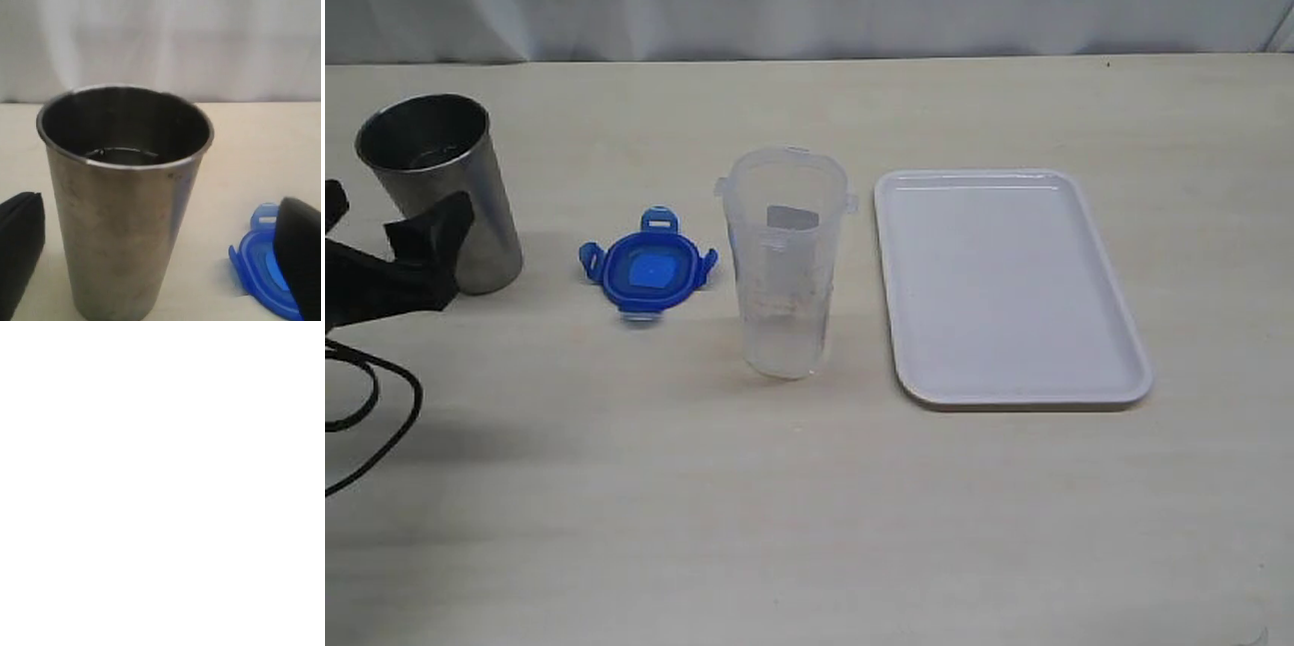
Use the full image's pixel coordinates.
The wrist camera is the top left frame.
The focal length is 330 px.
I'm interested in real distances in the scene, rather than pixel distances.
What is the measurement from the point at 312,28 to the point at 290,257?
1.733ft

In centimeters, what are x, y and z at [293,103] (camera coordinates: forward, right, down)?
(59.5, 24.1, -10.4)

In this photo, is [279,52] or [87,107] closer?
[87,107]

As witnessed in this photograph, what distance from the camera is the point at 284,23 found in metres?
0.503

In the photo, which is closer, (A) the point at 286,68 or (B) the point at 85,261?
(B) the point at 85,261

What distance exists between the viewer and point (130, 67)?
1.592ft

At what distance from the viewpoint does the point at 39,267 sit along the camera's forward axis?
0.262m

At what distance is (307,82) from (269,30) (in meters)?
0.138

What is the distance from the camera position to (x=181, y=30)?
0.469 m

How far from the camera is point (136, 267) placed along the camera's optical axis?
0.611 ft

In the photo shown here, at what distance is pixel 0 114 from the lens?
0.450 meters

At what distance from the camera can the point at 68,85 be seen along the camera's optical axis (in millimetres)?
479

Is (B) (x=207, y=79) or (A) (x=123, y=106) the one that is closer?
(A) (x=123, y=106)

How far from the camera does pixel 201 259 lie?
28.4cm

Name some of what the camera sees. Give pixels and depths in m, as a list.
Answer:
- steel cup (115, 234): 0.163 m

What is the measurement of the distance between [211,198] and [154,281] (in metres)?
0.154

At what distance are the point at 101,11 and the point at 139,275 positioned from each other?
14.06 inches

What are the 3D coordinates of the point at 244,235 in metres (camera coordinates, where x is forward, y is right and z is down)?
(0.313, 0.079, 0.070)
